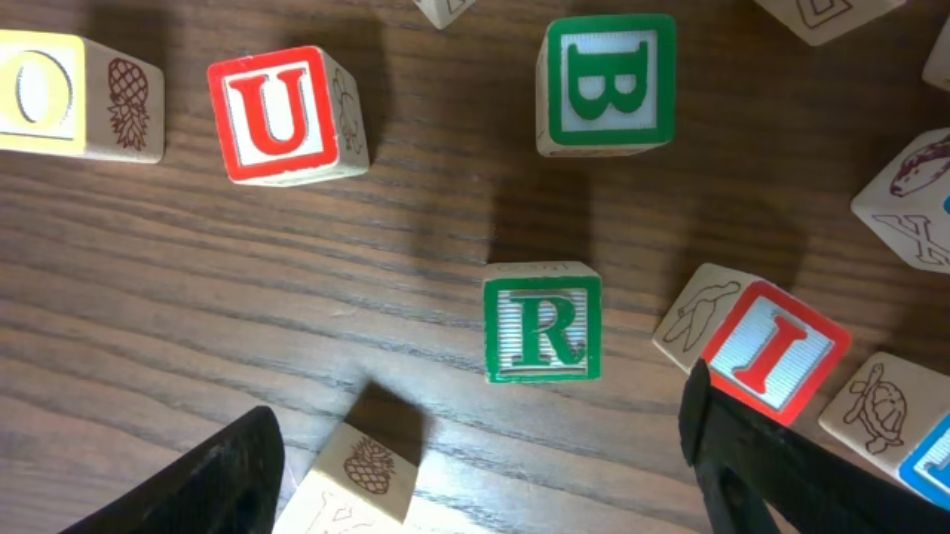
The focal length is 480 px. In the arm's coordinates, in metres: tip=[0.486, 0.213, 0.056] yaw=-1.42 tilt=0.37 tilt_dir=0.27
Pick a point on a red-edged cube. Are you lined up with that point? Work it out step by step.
Red-edged cube: at (777, 347)
Going straight down, the gripper lands at: (479, 361)
Error right in the picture ≈ 0.075 m
Error up in the picture ≈ 0.012 m
Picture right, in the arm's axes = (cos(yaw), sin(yaw)) = (cos(-1.42), sin(-1.42)) = (0.150, -0.989)
Picture up, in the arm's axes = (-sin(yaw), cos(yaw)) = (0.989, 0.150)
Move = error right * picture right + error up * picture up = 0.075 * (0.150, -0.989) + 0.012 * (0.989, 0.150) = (0.023, -0.072) m
Goal = tip + move = (0.486, 0.213) + (0.023, -0.072) = (0.509, 0.141) m
Distance to move = sqrt(0.023^2 + (-0.072)^2) = 0.076 m
Lined up (within 0.02 m)? 0.076 >= 0.02, so no
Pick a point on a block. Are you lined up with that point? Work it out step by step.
Block: at (285, 97)
Going straight down, the gripper lands at: (479, 361)
Error right in the picture ≈ -0.047 m
Error up in the picture ≈ 0.074 m
Picture right, in the arm's axes = (cos(yaw), sin(yaw)) = (cos(-1.42), sin(-1.42)) = (0.150, -0.989)
Picture up, in the arm's axes = (-sin(yaw), cos(yaw)) = (0.989, 0.150)
Move = error right * picture right + error up * picture up = -0.047 * (0.150, -0.989) + 0.074 * (0.989, 0.150) = (0.066, 0.058) m
Goal = tip + move = (0.486, 0.213) + (0.066, 0.058) = (0.552, 0.271) m
Distance to move = sqrt(0.066^2 + 0.058^2) = 0.088 m
Lined up (within 0.02 m)? 0.088 >= 0.02, so no
